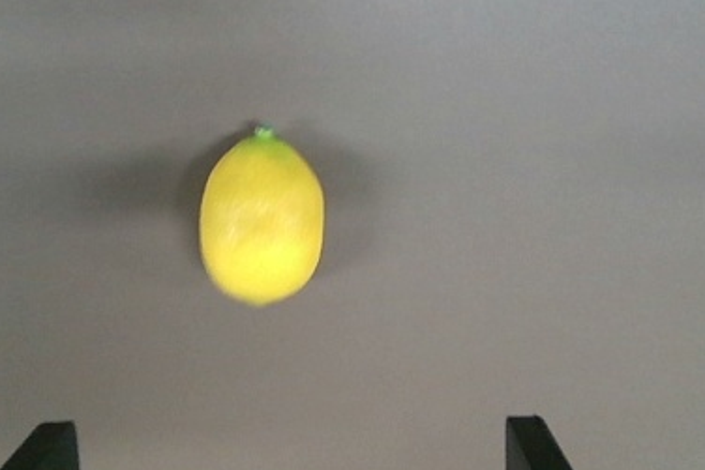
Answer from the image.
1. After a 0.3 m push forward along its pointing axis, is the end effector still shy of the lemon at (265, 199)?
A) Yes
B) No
B
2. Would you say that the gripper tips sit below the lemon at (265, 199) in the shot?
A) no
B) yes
B
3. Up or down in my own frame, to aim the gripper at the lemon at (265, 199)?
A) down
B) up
B
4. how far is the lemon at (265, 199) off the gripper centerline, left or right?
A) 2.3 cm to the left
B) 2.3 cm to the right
A
